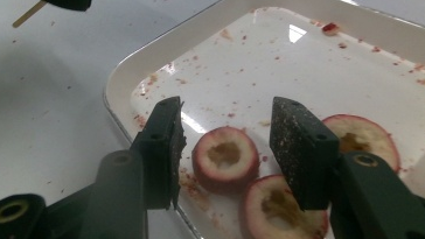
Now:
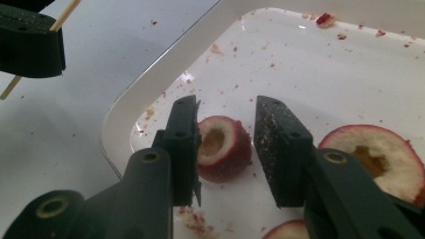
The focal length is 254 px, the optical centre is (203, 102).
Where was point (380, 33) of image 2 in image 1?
[375, 49]
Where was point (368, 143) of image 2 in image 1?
[357, 132]
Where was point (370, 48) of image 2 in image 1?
[365, 60]
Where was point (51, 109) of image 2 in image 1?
[47, 58]
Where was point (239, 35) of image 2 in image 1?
[250, 26]
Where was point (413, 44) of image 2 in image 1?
[401, 64]
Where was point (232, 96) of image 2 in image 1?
[237, 78]
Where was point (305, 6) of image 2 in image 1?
[314, 13]
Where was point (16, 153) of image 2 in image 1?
[2, 94]
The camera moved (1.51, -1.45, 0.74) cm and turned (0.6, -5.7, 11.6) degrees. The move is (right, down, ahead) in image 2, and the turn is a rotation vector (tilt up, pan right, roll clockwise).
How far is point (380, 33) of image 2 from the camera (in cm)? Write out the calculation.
Same point in image 1: (375, 49)
Lens distortion: small
With the camera's turn undone = (375, 49) rotated by (-0.6, 5.7, -11.6) degrees = (398, 9)
Disparity in y = 9 - 33 = -24 px
Pixels from centre = 9 - 102 = -93 px
Depth = (focal length * move down - pixels from centre * move ahead) / disparity = (254 * (-1.45) - (-93) * 0.74) / (-24) = (-368.3 - (-68.82)) / (-24) = -299.48 / (-24) = 12.5 cm
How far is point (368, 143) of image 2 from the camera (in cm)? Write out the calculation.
Same point in image 1: (357, 132)
Lens distortion: small
With the camera's turn undone = (357, 132) rotated by (-0.6, 5.7, -11.6) degrees = (397, 100)
Disparity in y = 100 - 143 = -43 px
Pixels from centre = 100 - 102 = -2 px
Depth = (focal length * move down - pixels from centre * move ahead) / disparity = (254 * (-1.45) - (-2) * 0.74) / (-43) = (-368.3 - (-1.48)) / (-43) = -366.82 / (-43) = 8.5 cm
